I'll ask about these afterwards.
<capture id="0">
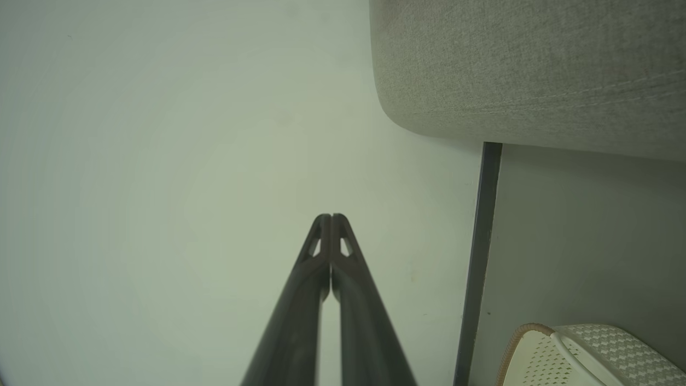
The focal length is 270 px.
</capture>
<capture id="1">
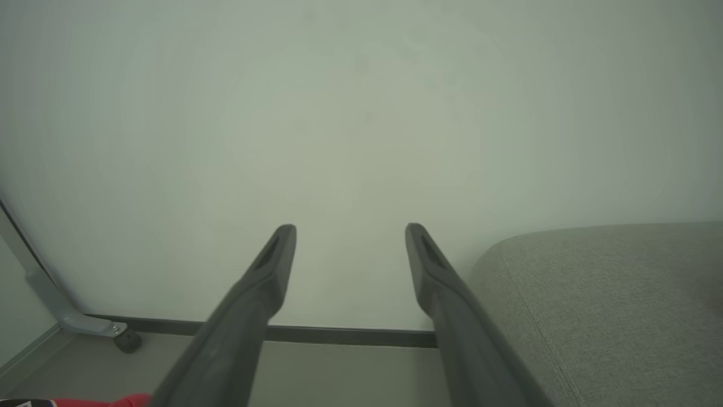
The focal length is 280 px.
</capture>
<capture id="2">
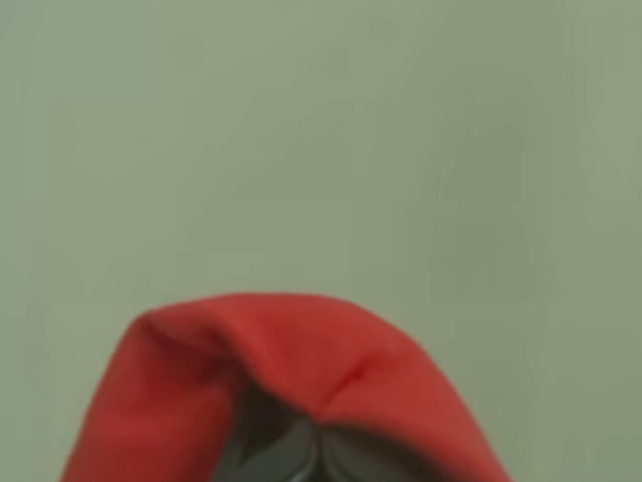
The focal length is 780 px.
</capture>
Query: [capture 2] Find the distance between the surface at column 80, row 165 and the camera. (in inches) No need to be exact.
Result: Around 17 in.
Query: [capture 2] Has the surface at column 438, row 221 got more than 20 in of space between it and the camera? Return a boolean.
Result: True
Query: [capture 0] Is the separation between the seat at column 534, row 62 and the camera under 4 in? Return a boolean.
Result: False
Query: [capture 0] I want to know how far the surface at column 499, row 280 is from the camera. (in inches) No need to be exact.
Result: 25 in, roughly.
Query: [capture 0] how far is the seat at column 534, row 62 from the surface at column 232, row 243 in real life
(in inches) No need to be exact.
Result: The distance is about 24 in.
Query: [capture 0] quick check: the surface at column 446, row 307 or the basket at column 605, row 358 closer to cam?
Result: The basket at column 605, row 358 is closer to the camera.
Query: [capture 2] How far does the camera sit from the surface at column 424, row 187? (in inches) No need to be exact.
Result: Maybe 27 in.
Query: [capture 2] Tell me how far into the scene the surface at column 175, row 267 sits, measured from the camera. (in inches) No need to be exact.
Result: 19 in, roughly.
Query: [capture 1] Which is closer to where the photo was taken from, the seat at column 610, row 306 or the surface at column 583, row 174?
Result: It looks like the seat at column 610, row 306 is nearer.
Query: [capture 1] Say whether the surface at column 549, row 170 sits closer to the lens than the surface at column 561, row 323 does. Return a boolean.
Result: False
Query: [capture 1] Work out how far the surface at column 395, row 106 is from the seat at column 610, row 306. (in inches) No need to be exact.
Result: Around 14 in, point to point.
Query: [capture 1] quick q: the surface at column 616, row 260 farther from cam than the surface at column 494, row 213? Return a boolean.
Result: False
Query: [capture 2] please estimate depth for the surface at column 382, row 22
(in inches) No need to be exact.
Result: Somewhere near 25 in.
